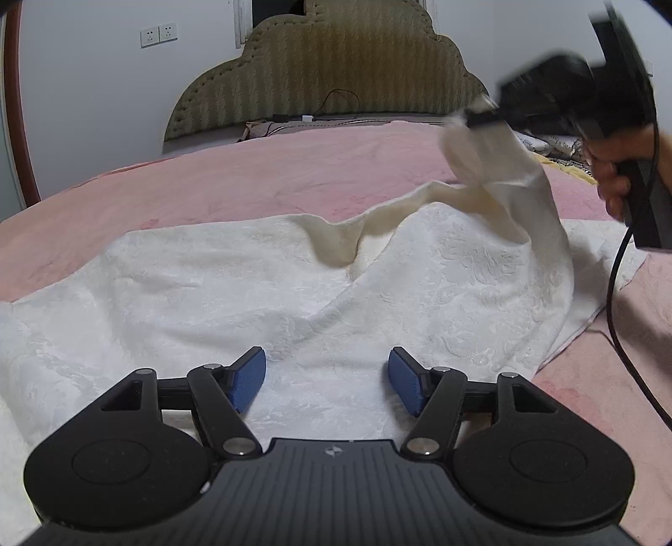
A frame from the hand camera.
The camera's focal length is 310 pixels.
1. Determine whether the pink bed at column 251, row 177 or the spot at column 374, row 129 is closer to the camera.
pink bed at column 251, row 177
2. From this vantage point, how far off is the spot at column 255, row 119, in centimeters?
128.4
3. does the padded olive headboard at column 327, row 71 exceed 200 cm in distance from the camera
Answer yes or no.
no
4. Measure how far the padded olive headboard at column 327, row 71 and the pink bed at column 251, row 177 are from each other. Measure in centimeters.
123.1
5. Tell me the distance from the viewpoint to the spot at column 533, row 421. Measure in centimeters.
6.2
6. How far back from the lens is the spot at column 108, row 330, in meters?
0.153
